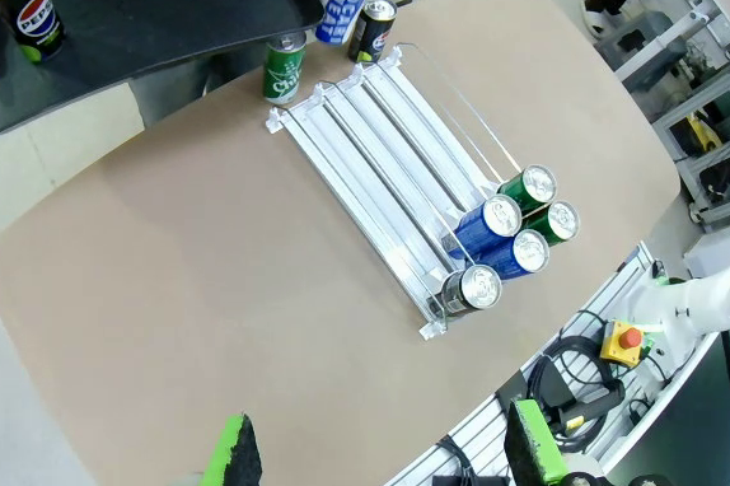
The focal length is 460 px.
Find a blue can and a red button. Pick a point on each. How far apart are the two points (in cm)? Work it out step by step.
Blue can: at (492, 222), depth ≈ 51.3 cm
Red button: at (631, 337), depth ≈ 75.7 cm
Offset across the image ≈ 40.7 cm
Depth offset = 75.7 - 51.3 = 24.4 cm
Total distance = sqrt(offset across the image^2 + depth offset^2) = sqrt(40.7^2 + 24.4^2) = 47.5 cm
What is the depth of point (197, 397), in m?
0.558
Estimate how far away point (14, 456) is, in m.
1.215
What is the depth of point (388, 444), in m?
0.598
